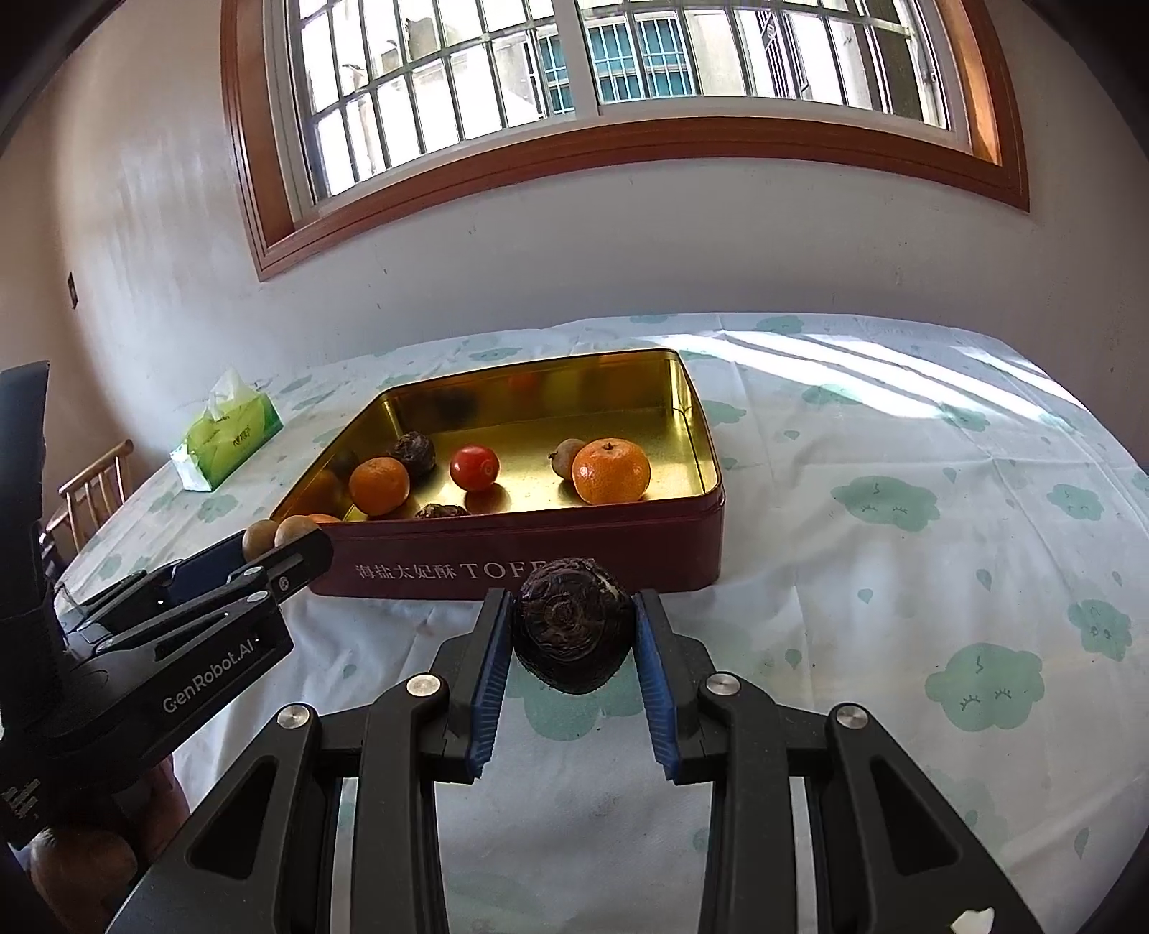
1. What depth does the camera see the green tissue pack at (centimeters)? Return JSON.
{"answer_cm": 40.0}
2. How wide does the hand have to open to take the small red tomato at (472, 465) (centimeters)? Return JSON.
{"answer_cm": 3.1}
